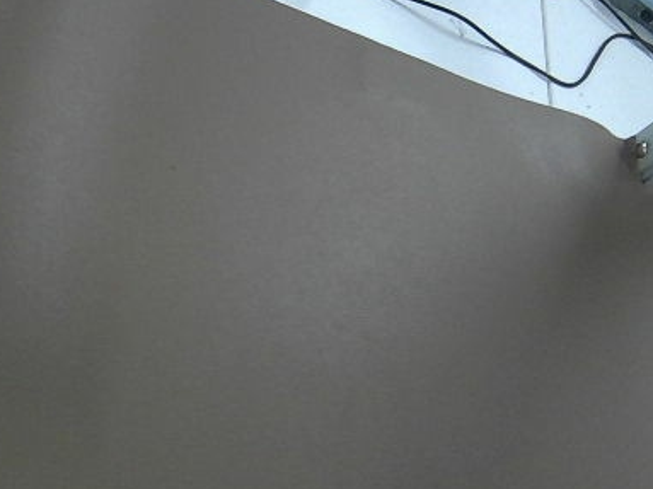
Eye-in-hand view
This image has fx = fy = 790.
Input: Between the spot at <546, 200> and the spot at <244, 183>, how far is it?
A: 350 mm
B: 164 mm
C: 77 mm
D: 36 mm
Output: B
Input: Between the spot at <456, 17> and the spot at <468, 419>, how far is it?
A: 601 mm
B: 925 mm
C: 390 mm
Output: C
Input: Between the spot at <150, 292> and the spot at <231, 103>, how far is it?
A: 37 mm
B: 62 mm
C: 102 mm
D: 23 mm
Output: C
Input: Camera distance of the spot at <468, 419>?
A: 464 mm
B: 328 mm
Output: B
